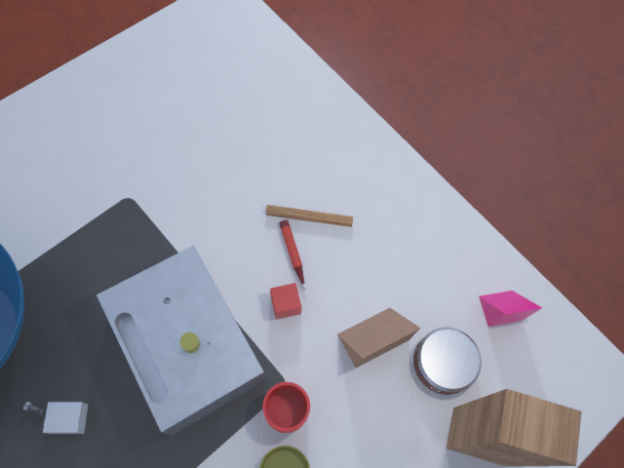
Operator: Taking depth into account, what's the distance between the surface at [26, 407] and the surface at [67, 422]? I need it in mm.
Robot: 65 millimetres
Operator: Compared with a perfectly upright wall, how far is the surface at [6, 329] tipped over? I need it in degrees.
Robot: 90°
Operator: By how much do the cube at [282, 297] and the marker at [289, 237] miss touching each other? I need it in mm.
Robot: 10 millimetres
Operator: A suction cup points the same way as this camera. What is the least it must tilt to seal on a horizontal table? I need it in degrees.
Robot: 23°
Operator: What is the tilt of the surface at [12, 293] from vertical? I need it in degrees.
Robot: 31°
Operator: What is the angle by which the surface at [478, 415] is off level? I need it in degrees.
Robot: 90°
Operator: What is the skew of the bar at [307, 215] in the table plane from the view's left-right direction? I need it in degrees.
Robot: 8°
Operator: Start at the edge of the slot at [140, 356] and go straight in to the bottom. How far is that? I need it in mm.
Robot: 19 millimetres
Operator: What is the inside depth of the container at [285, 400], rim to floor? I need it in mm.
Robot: 41 millimetres
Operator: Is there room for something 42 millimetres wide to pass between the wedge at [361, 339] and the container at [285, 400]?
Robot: yes
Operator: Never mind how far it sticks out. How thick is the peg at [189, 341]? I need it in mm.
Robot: 22 millimetres
